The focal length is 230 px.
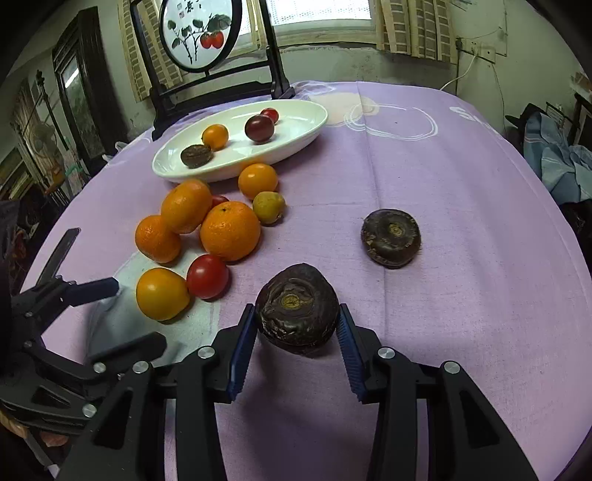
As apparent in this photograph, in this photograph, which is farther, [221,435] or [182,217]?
[182,217]

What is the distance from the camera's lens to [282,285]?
0.12 m

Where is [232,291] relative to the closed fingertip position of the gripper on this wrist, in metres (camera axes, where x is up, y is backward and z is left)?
(0.009, -0.026, 0.046)

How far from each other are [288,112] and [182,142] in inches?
7.40

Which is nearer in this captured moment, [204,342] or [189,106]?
[204,342]

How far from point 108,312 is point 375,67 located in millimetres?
1187

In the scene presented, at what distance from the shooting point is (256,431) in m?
0.10

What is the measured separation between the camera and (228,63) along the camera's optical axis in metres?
0.82

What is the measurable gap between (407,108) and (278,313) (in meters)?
0.40

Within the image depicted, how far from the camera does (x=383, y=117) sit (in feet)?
0.95

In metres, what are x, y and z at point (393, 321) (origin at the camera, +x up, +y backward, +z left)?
(-0.042, -0.125, -0.058)

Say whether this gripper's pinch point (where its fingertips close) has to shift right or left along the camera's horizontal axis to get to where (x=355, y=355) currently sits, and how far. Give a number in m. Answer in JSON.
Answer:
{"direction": "right", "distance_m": 0.022}

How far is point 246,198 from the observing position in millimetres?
218

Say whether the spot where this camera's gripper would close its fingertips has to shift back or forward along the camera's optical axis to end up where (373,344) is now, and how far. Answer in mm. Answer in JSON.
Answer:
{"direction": "back", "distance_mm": 45}

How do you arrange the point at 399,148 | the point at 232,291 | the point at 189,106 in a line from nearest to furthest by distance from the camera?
the point at 232,291 < the point at 399,148 < the point at 189,106

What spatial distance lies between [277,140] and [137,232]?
210 millimetres

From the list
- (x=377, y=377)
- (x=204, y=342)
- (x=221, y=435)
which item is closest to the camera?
(x=377, y=377)

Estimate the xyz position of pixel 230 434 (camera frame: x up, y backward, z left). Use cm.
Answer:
(-10.3, -9.4, 3.8)

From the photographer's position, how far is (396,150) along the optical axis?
0.23 metres

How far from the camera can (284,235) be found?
7.14 inches

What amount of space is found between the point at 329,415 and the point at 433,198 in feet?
0.63

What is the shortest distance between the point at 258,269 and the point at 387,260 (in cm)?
9.0

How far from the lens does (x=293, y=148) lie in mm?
222

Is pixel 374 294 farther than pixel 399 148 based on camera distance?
No

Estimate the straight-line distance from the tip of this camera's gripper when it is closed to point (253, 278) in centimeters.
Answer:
4.8

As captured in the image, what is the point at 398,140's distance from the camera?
0.24m

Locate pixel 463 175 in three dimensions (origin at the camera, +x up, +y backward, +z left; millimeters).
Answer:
(84, -191, -182)
